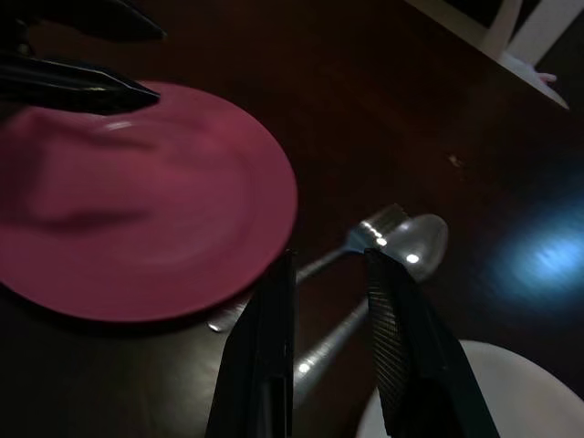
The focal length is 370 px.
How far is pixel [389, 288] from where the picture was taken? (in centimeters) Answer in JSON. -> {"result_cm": 8.6}
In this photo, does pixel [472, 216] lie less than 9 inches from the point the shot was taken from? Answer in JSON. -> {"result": false}
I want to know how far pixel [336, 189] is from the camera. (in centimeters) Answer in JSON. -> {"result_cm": 30.0}
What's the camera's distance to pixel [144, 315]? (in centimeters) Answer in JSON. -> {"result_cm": 18.6}
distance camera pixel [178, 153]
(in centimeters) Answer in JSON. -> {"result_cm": 27.9}
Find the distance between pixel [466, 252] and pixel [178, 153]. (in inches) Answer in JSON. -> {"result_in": 9.4}
